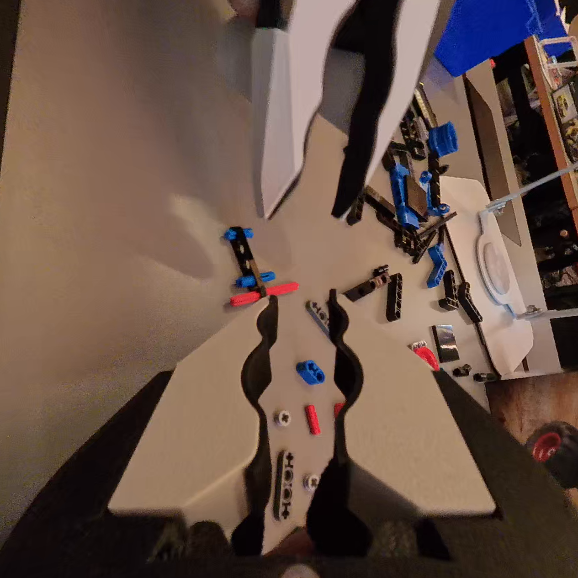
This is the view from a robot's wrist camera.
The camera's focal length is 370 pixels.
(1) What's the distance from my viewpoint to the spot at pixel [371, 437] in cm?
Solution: 7.2 centimeters
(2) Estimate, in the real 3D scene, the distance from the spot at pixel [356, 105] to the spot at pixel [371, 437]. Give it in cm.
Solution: 15.9 centimeters
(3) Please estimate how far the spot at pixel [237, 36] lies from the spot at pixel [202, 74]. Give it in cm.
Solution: 5.8 centimeters
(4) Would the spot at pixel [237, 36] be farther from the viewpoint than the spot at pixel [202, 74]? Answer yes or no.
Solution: no
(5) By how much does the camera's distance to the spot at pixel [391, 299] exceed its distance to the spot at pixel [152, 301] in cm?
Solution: 11.1 centimeters
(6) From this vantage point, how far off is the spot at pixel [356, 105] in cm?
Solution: 18.2 centimeters
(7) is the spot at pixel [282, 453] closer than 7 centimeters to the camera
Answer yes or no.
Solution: no
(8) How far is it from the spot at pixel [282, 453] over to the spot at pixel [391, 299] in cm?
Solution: 14.3 centimeters
